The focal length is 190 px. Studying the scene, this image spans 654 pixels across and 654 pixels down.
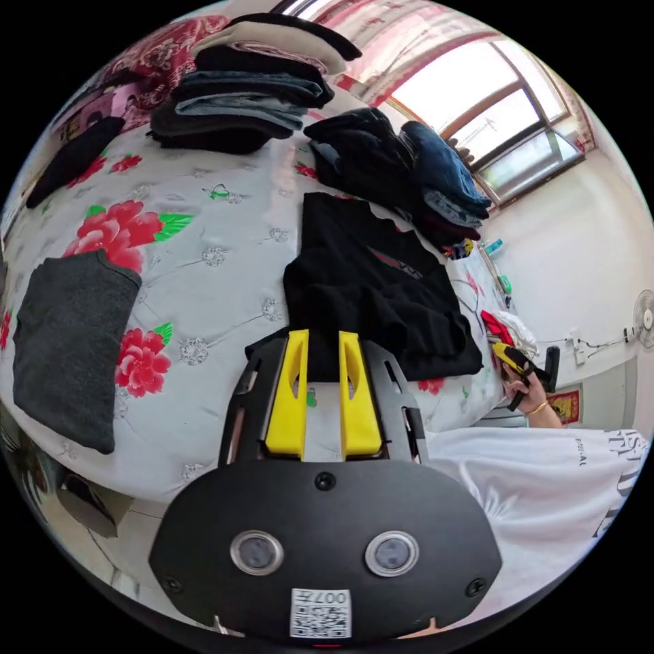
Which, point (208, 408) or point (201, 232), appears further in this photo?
point (201, 232)

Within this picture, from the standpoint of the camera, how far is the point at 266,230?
298 millimetres

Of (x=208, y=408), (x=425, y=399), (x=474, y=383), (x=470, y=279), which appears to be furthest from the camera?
(x=470, y=279)

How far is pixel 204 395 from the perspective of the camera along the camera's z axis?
0.183 m

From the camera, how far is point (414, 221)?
614 millimetres

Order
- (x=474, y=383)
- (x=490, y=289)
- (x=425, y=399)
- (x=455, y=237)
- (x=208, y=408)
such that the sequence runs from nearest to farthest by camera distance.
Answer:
(x=208, y=408) < (x=425, y=399) < (x=474, y=383) < (x=455, y=237) < (x=490, y=289)

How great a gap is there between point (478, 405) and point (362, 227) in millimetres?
641

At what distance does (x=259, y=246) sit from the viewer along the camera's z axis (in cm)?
28.2

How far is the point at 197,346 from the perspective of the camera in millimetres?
197

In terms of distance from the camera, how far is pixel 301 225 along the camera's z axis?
0.341 meters

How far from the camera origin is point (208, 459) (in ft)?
0.518

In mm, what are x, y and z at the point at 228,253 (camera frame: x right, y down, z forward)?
(-153, -117, 250)

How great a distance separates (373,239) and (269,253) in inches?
10.65

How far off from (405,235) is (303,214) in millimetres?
356

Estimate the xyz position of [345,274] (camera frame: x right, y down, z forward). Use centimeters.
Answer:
(2.5, -9.8, 32.1)

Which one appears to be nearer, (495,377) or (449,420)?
(449,420)

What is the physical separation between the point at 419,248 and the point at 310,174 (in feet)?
1.314

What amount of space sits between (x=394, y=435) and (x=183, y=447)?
0.222 meters

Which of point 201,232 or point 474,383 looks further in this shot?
point 474,383

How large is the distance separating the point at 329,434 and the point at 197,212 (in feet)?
1.328

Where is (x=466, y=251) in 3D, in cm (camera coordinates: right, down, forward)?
(58.2, -34.1, 65.5)

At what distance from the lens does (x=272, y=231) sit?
0.304 metres

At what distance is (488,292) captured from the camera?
3.324ft
